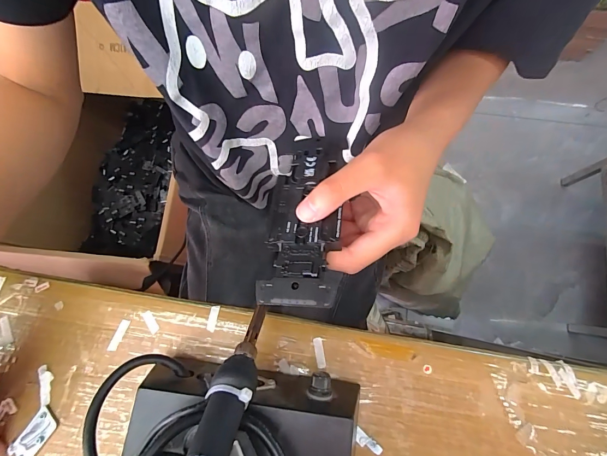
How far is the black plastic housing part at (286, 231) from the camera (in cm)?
20.4
